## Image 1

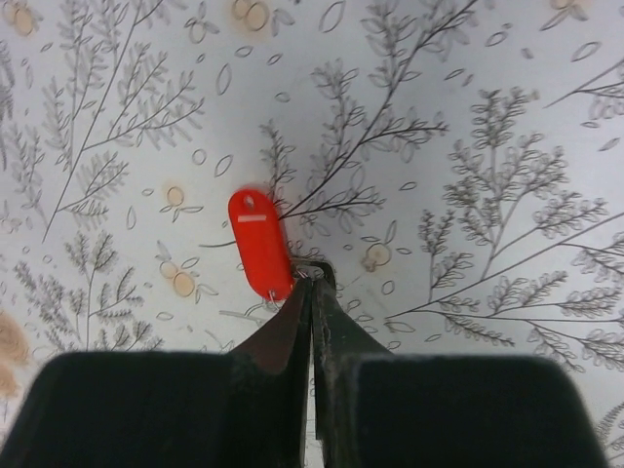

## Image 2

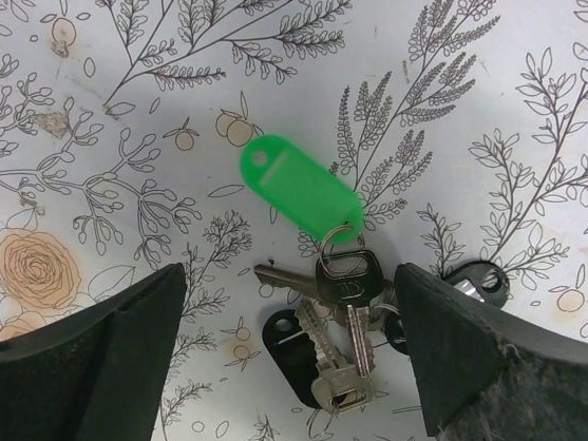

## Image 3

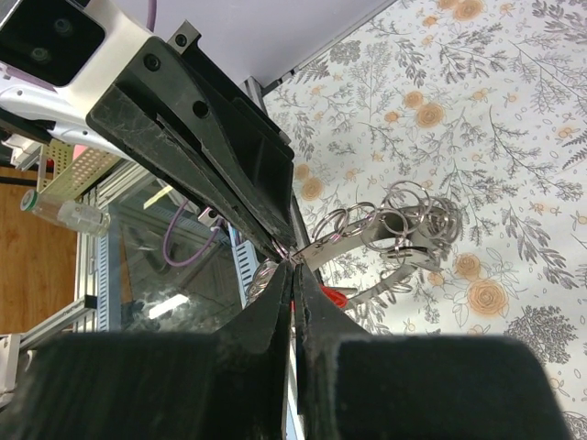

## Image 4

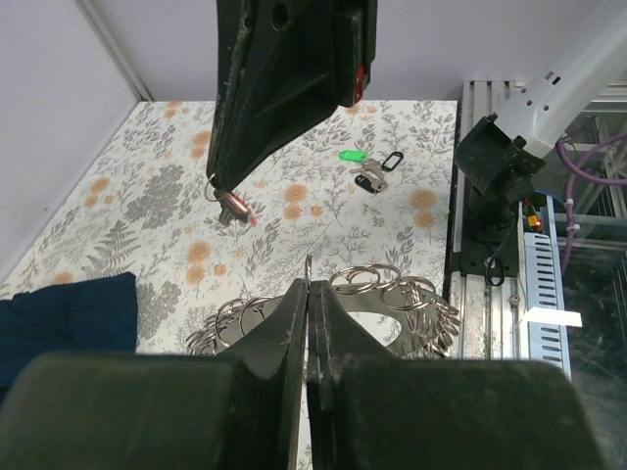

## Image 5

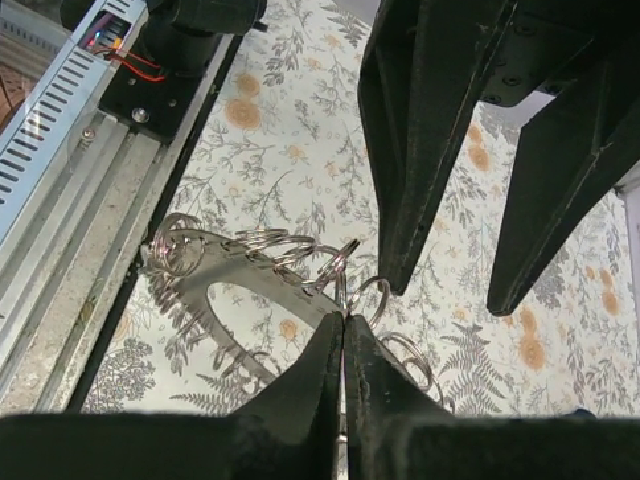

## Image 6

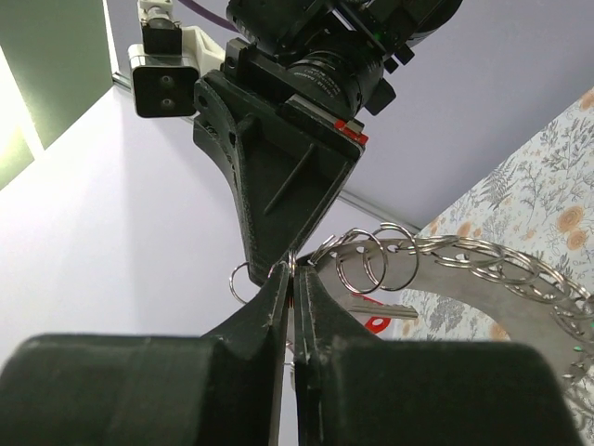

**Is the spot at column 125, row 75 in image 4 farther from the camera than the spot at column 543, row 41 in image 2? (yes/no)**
yes

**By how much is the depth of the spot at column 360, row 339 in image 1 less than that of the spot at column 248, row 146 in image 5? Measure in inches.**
18 inches

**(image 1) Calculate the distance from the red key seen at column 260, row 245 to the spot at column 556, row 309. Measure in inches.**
roughly 4 inches

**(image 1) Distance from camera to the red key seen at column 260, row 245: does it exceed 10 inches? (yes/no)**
no

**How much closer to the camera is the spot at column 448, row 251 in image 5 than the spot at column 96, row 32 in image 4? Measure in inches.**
6 inches

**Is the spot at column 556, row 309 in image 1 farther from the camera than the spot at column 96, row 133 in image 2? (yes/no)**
no

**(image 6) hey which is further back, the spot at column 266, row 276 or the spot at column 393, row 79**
the spot at column 393, row 79

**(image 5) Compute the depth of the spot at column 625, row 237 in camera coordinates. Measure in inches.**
roughly 34 inches

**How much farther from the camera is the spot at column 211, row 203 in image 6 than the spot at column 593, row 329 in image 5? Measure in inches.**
7 inches

